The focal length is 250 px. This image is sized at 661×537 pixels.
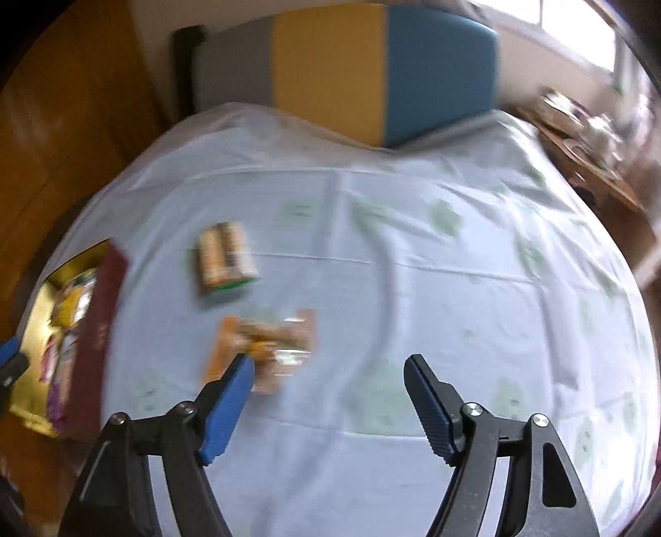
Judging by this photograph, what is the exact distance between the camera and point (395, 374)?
0.656 feet

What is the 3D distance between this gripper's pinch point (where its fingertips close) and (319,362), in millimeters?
86

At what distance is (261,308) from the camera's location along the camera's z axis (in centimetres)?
24.2

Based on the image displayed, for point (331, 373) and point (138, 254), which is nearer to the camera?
point (331, 373)

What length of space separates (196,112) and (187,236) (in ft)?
2.872

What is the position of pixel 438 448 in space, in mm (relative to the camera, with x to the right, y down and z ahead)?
(37, 54, 67)

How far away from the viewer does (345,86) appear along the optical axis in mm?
613

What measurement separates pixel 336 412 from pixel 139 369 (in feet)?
0.687

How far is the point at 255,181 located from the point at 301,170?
2.90 inches

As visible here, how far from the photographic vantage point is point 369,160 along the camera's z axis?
656mm

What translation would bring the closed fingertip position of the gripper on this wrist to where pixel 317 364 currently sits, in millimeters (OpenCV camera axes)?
(-10, 29, 80)

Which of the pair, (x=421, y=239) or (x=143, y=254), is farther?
(x=143, y=254)

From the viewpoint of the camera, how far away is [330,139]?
708mm

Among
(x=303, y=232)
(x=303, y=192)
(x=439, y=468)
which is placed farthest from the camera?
(x=303, y=192)

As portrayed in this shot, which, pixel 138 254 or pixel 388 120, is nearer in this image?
pixel 138 254

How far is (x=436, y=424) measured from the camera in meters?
0.071

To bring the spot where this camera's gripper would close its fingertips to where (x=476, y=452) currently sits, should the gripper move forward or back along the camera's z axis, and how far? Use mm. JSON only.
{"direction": "back", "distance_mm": 80}

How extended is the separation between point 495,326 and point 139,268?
1.464 ft

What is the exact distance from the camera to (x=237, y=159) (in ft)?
1.688

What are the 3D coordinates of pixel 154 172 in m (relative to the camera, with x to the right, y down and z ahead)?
(-0.408, -0.271, 0.448)

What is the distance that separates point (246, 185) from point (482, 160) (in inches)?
23.35

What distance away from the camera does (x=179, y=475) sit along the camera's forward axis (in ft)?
0.137

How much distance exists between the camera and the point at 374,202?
31.1 centimetres

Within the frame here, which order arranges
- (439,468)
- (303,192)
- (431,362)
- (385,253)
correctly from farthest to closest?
(303,192)
(385,253)
(431,362)
(439,468)

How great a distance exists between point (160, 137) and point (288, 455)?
101.2 cm

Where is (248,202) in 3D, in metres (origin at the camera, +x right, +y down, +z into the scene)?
(-0.112, -0.120, 0.329)

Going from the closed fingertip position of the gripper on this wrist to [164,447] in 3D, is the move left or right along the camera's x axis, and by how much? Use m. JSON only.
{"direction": "left", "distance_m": 0.047}
